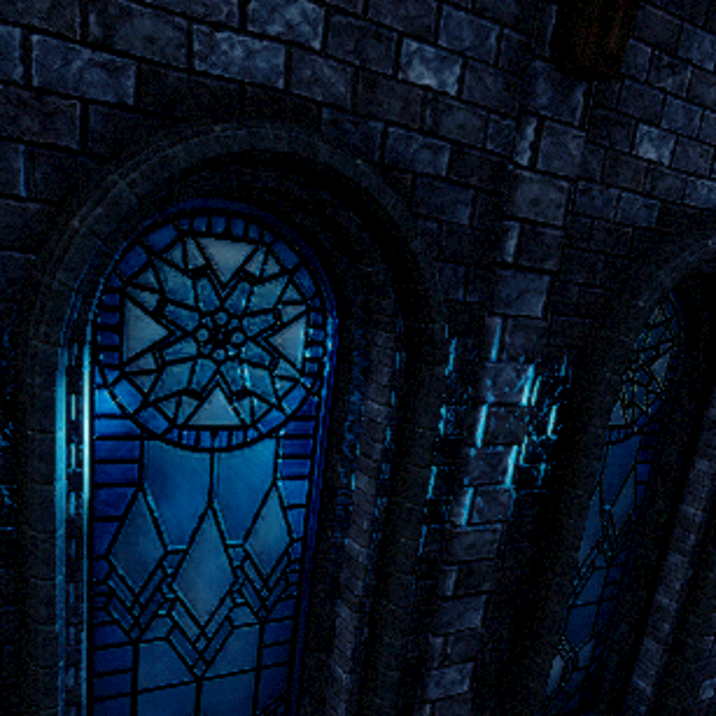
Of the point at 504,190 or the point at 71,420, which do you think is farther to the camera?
the point at 504,190

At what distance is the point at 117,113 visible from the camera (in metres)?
3.09

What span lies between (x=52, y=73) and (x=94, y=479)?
171cm

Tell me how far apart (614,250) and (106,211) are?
288cm

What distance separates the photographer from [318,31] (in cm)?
340

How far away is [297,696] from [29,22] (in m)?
3.65

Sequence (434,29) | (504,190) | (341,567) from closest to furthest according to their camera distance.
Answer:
(434,29) → (504,190) → (341,567)

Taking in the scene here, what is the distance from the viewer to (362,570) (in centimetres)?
396

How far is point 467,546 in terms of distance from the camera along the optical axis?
4.28 meters

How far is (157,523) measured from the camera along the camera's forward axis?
3.84 m

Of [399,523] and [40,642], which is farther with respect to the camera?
[399,523]

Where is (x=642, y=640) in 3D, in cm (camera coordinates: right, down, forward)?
(240, 237, 576)

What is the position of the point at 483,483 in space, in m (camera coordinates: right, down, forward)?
(0.74, 0.75, 4.24)

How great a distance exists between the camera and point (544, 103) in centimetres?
393

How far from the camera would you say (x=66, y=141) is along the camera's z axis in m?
3.02

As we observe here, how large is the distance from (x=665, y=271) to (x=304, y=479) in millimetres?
2412

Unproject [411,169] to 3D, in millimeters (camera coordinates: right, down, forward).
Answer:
(273, -841, 3720)

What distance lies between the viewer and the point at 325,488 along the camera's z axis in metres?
4.28

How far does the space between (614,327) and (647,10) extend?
1.62 meters

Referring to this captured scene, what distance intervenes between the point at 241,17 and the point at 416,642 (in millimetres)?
3292

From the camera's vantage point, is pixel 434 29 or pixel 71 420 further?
pixel 434 29

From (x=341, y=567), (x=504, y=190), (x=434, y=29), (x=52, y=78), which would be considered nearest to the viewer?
(x=52, y=78)

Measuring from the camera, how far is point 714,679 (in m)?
6.10
